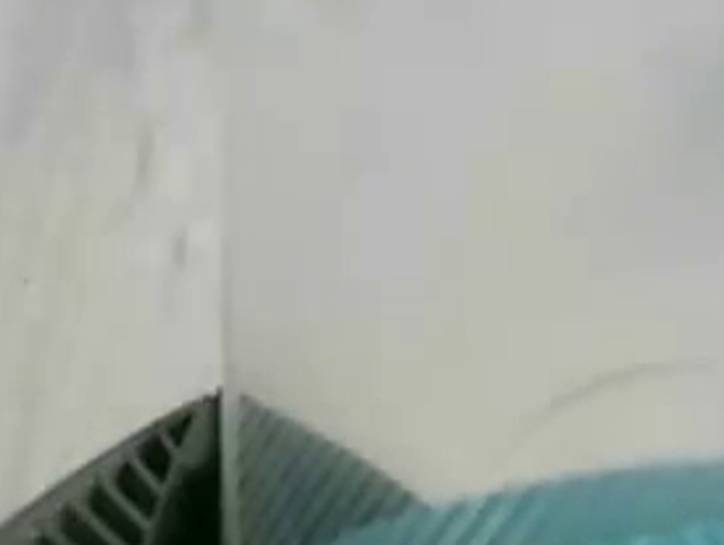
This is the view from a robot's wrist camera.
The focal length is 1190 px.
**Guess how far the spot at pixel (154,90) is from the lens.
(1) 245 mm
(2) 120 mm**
1

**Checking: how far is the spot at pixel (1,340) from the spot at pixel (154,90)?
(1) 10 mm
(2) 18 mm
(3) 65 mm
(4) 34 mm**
3

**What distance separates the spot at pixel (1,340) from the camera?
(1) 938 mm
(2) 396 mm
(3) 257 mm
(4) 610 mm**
3

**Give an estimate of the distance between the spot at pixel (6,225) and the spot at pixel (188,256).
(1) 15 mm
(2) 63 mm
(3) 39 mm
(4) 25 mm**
3

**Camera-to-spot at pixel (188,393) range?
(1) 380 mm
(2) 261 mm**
2

